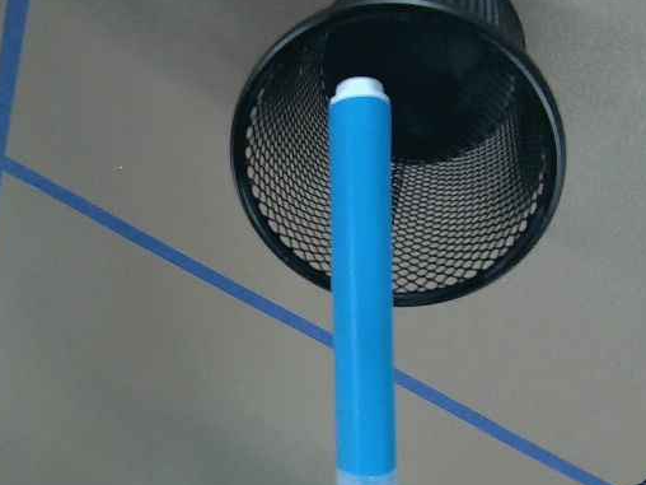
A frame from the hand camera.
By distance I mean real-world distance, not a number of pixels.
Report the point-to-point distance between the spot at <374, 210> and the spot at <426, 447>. 28 centimetres
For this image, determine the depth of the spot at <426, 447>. 36 centimetres
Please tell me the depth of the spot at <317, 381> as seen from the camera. 35 centimetres
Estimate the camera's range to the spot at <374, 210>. 13 centimetres
